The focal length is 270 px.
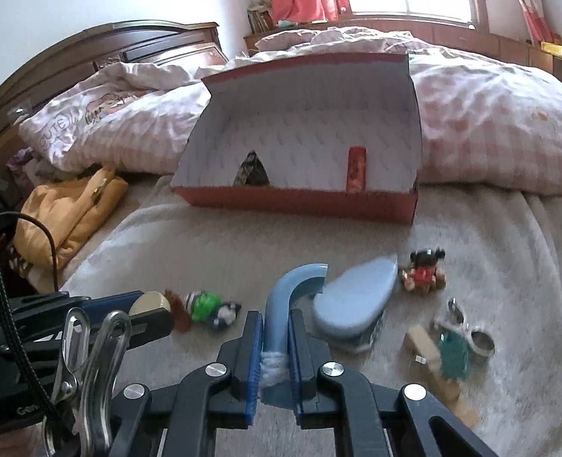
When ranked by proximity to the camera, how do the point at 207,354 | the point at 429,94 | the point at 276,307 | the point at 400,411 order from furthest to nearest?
the point at 429,94, the point at 207,354, the point at 276,307, the point at 400,411

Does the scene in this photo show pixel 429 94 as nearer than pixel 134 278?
No

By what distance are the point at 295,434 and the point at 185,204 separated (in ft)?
1.005

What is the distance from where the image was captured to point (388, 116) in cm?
29.8

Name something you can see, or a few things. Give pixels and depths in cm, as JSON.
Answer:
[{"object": "light-blue teardrop case", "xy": [356, 301], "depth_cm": 15.9}, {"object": "green clip", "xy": [444, 353], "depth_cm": 11.5}, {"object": "curved light-blue handle", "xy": [291, 294], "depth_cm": 11.9}, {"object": "orange bag", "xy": [64, 214], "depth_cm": 35.3}]

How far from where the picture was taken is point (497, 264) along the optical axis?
171mm

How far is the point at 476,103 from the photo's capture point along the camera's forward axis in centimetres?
25.0

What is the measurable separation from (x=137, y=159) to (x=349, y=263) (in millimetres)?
429

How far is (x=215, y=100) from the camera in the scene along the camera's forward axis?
36.2cm

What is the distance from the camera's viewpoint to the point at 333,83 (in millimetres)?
293

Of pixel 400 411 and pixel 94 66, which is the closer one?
pixel 400 411

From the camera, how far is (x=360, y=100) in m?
0.306

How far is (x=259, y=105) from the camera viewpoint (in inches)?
14.22

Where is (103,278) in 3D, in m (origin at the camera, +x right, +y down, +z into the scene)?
(-0.217, 0.057, 0.267)

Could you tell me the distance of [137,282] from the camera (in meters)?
0.249

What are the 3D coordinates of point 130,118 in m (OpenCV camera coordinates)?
(-0.321, -0.245, 0.473)

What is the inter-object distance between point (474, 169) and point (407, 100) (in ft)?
0.379

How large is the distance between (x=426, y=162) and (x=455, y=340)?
0.710 ft
